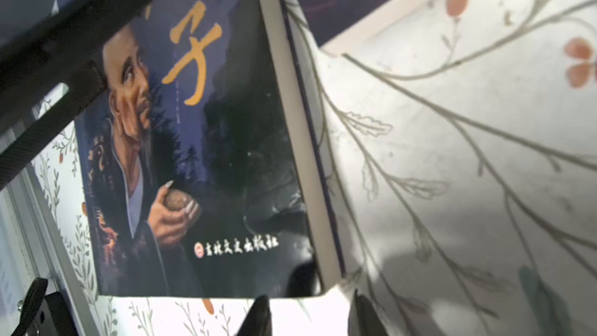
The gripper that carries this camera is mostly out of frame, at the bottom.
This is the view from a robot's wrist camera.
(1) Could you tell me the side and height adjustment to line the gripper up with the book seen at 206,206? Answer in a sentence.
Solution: To aim the arm at the book seen at 206,206, jog it 3.9 cm to the left and 1.4 cm up.
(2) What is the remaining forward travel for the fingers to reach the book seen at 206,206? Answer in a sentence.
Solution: The axial distance from the jaws to the book seen at 206,206 is 2.9 cm.
